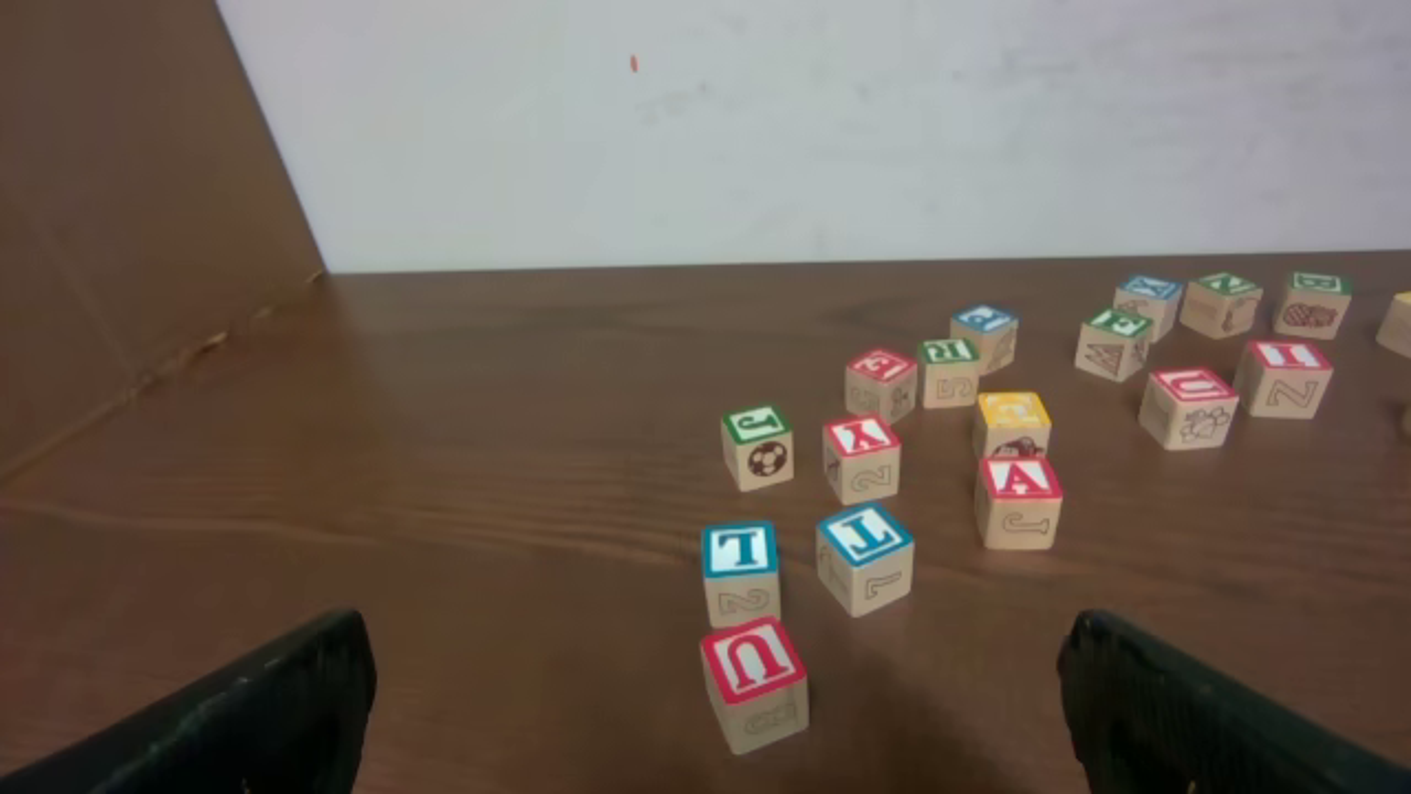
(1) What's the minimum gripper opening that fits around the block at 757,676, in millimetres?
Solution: Probably around 33 mm.
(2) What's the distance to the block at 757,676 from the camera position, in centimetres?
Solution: Looks like 24.5 cm.
